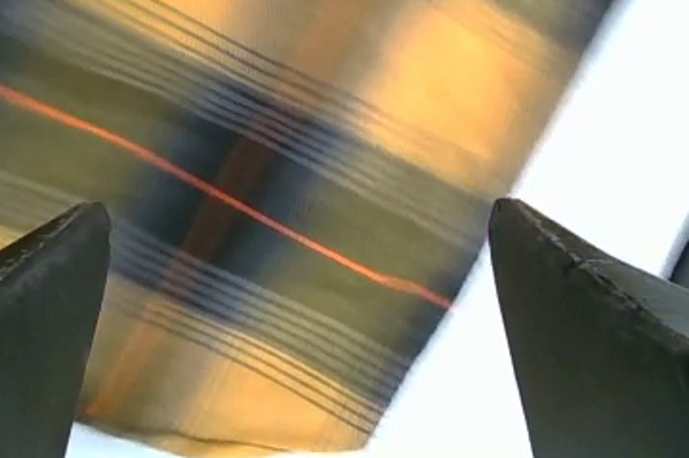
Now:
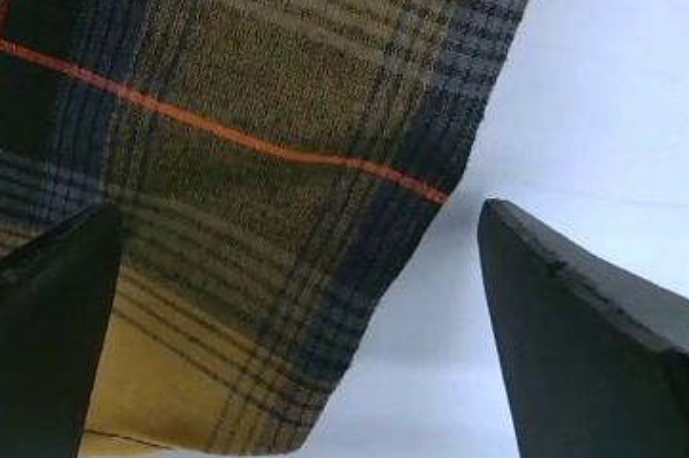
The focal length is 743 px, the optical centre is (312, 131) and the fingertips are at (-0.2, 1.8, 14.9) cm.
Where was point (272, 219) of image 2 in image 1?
[347, 312]
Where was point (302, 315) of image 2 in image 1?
[372, 371]
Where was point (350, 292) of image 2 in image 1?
[399, 357]
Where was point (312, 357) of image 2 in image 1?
[377, 394]
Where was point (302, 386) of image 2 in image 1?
[371, 410]
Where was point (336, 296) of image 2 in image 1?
[392, 359]
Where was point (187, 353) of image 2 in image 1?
[303, 394]
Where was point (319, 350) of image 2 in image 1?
[382, 390]
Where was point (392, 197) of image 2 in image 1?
[427, 306]
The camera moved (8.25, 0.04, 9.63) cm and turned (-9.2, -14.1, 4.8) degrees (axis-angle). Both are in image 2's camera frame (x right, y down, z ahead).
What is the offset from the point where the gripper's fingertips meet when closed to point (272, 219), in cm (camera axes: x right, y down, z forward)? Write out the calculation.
In image 1: (347, 312)
Lens distortion: small
Corrected for the turn = (347, 312) rotated by (9.2, 14.1, -4.8) degrees = (544, 183)
Shift in x = 544 - 272 = 272 px
Pixels from centre = 544 - 312 = 232 px
Depth = (focal length · move right - pixels from centre · move ahead) / shift = (743 · 8.25 - 232 · 9.63) / 272 = (6129.75 - 2234.16) / 272 = 3895.59 / 272 = 14.3 cm
Right of the camera = (x - centre x) · depth / focal length = (272 - 312) · 14.3 / 743 = -0.8 cm
Down from the camera = (y - centre y) · depth / focal length = (219 - 131) · 14.3 / 743 = 1.7 cm
Offset = (right, down, depth) - fingertips = (-0.8, 1.7, 14.3) - (-0.2, 1.8, 14.9) = (-0.6, -0.1, -0.6) cm
If I closed now, would that point be between the fingertips? yes
